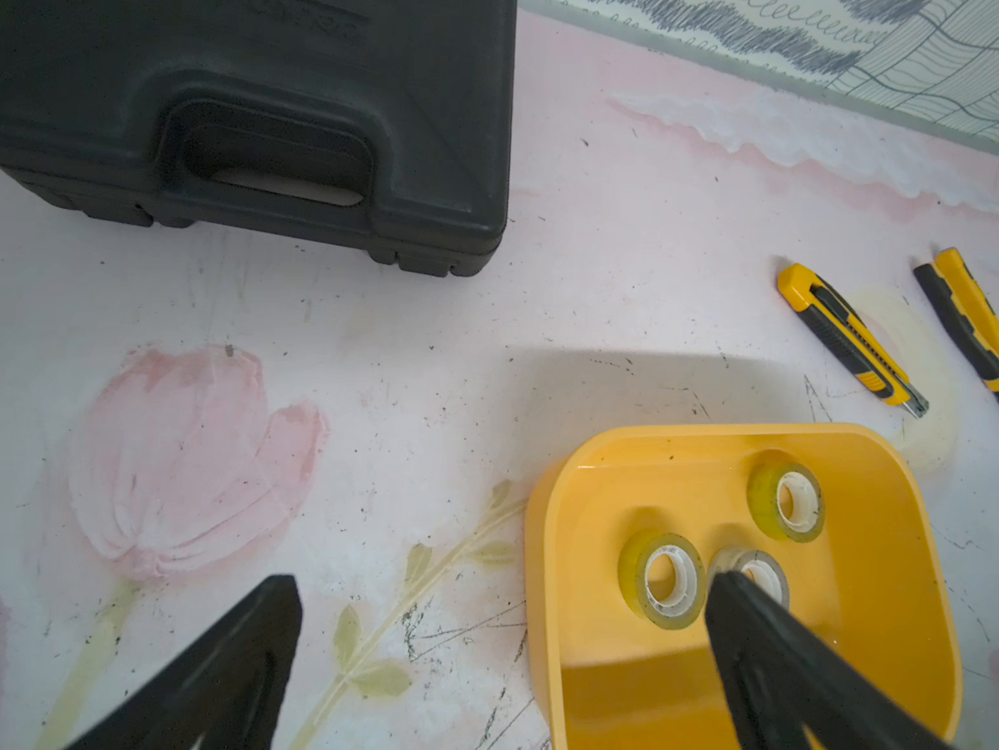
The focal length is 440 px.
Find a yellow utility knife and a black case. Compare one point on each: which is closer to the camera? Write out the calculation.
Yellow utility knife: at (816, 301), depth ≈ 34.0 cm
Black case: at (139, 82), depth ≈ 18.9 cm
Compare the depths: 18.9 < 34.0
Closer to the camera: black case
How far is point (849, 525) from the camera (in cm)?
29.2
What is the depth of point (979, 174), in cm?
47.9
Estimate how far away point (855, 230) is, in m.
0.399
